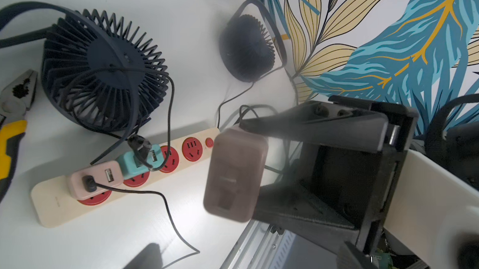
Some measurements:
1. Determine if the power strip is positioned left of the end effector. Yes or no?
Yes
2. The power strip: how far in front of the fingers, along the direction the hand points? Answer in metres.
0.093m
